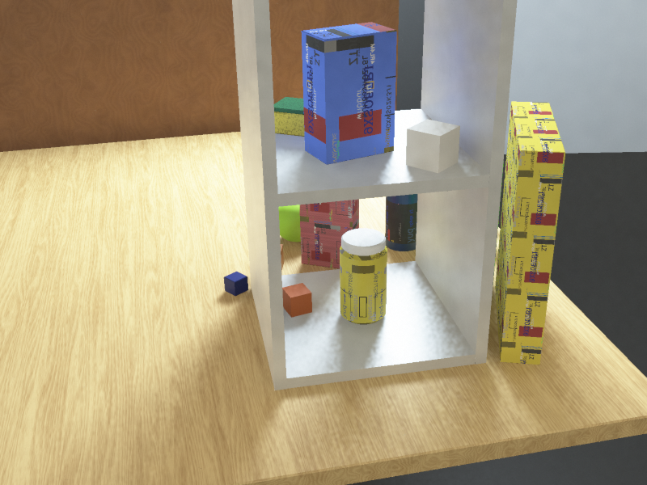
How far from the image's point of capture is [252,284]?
128.3cm

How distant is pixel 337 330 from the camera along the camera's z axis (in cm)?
117.6

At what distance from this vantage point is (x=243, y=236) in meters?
1.503

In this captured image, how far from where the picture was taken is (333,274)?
1329mm

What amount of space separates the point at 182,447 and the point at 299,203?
328 mm

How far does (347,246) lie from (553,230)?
0.284 m

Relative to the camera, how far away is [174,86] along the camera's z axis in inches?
77.70

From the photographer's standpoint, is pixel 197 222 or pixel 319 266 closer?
pixel 319 266

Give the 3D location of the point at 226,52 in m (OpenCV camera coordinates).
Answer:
(-0.238, -0.462, 1.965)

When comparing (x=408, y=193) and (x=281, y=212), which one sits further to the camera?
(x=281, y=212)

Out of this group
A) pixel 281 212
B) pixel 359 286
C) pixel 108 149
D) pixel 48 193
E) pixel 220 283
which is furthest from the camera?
pixel 108 149

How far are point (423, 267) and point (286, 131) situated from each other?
344 millimetres

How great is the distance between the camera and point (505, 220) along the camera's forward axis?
117.2 centimetres

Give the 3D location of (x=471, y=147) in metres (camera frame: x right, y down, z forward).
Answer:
(0.192, -0.124, 1.051)

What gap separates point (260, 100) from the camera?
0.901 meters

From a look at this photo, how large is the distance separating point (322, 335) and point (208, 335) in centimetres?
17.4

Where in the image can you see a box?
[527, 229]

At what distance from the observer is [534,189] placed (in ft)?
3.300
